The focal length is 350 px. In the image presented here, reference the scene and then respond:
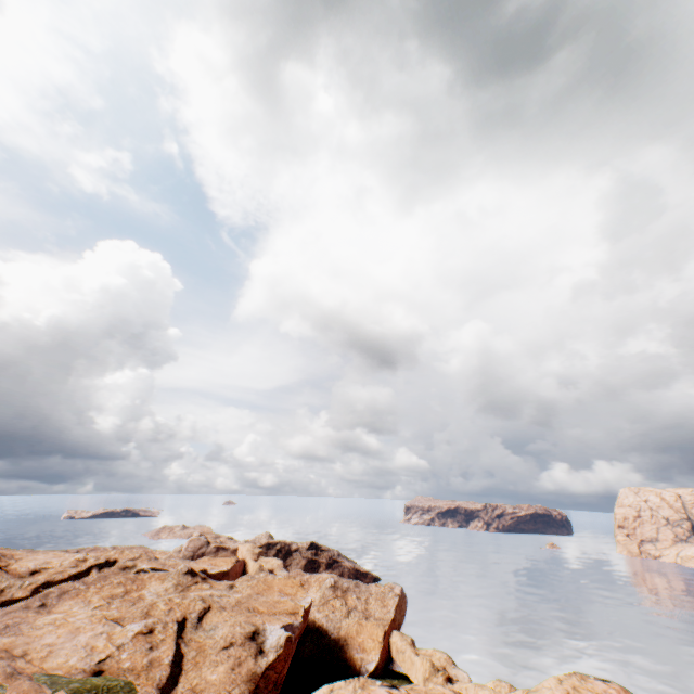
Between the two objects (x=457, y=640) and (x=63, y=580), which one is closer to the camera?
(x=63, y=580)

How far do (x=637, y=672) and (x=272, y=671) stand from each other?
199ft

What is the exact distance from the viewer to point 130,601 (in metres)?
48.1

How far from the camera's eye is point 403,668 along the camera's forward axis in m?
48.3

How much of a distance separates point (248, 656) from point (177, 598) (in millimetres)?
15492

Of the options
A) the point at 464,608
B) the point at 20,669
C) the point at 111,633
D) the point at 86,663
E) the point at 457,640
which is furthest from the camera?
the point at 464,608

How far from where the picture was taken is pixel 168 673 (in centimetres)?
3112

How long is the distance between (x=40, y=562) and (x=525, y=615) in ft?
325

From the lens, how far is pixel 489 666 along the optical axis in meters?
55.0

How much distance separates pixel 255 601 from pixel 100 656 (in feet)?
64.3

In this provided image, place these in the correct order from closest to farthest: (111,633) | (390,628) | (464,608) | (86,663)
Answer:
(86,663), (111,633), (390,628), (464,608)

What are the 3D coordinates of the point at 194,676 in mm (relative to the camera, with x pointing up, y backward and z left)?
(-30557, -32219, 14146)

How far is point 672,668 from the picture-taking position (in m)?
56.5

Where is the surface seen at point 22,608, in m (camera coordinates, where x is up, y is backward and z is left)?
(-31.25, -41.41, 38.75)

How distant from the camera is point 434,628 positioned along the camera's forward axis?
224 feet

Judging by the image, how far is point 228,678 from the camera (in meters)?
31.0

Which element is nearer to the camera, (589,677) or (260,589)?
(589,677)

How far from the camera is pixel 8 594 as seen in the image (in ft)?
168

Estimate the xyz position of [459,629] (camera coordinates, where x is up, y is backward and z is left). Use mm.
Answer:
(-55407, -68062, -22014)

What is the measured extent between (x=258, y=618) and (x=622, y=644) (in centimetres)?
7068

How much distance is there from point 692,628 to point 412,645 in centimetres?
6865

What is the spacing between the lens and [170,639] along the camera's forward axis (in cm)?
3509
